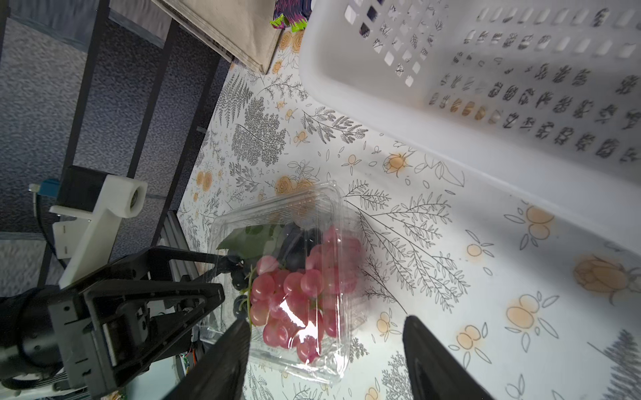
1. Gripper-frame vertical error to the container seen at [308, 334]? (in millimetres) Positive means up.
-67
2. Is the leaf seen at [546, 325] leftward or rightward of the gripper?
right
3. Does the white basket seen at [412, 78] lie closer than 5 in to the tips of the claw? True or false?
false
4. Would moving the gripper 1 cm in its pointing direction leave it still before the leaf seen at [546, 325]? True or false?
true
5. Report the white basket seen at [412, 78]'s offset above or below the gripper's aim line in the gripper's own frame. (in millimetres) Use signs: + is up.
90
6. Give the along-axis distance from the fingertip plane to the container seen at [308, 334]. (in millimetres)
44
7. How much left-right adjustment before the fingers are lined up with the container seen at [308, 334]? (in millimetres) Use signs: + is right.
-12
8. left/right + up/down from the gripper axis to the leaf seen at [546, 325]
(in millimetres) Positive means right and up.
[130, -32]
